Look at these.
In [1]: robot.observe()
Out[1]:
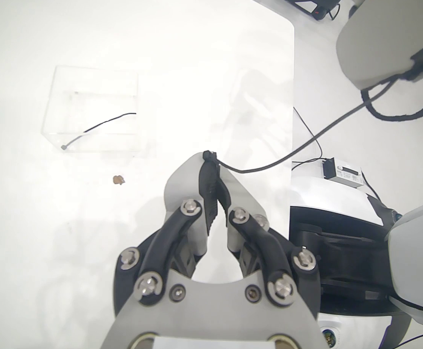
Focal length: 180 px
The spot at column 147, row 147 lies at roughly 9.6 inches from the camera.
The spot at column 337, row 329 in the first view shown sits 21.0 inches from the camera.
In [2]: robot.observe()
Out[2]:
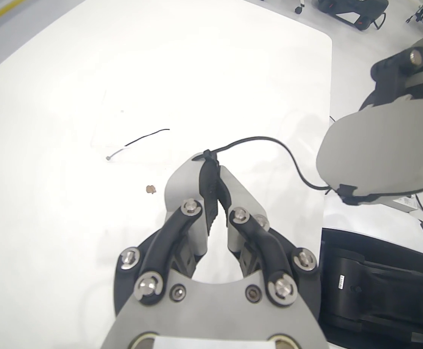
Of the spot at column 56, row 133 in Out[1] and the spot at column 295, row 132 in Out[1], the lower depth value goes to the spot at column 56, row 133 in Out[1].
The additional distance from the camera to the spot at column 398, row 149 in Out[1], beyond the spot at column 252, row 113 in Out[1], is 46.8 inches.
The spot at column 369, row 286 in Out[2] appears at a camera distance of 21.3 inches.
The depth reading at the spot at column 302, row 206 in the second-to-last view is 23.7 inches.
